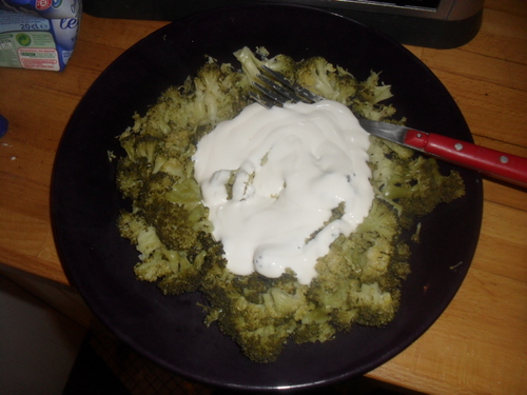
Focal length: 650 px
Q1. the metal fork tines at [279, 90] how wide
(in cm) A rough figure will do.
A1. Approx. 2 centimetres

Q2. Grasp planning: width of the cooked broccoli at [201, 256], in cm? A rough figure will do.
A2. Approx. 20 centimetres

Q3. Does the white yogurt sauce at [284, 184] measure less than 8.1 centimetres from side to side? (yes/no)
A3. No

Q4. What's your best estimate of how long the metal fork tines at [279, 90] is, in cm? A rough figure will do.
A4. Approx. 5 centimetres

Q5. distance camera the white yogurt sauce at [284, 184]
(in cm) A rough figure will do.
A5. Approx. 41 centimetres

